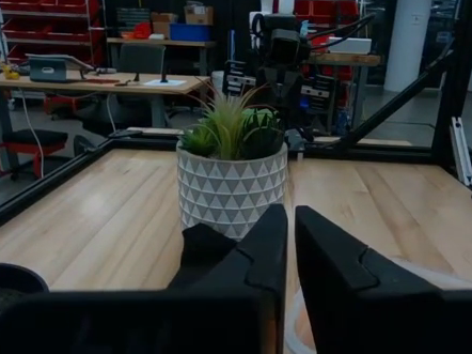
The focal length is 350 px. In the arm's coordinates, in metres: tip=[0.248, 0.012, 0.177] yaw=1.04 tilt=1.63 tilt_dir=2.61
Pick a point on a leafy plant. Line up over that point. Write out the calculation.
Leafy plant: at (237, 134)
Where the gripper would land: below the picture
Error right in the picture: about -0.033 m
Error up in the picture: about 0.269 m
Picture right, in the arm's axes = (cos(yaw), sin(yaw)) = (cos(1.04), sin(1.04)) = (0.506, 0.862)
Picture up, in the arm's axes = (-sin(yaw), cos(yaw)) = (-0.862, 0.506)
Move = error right * picture right + error up * picture up = -0.033 * (0.506, 0.862) + 0.269 * (-0.862, 0.506) = (-0.249, 0.108) m
Goal = tip + move = (0.248, 0.012) + (-0.249, 0.108) = (-0.001, 0.120) m
Distance to move = sqrt((-0.249)^2 + 0.108^2) = 0.271 m
Lined up before moving (within 0.02 m)? 0.271 >= 0.02, so no
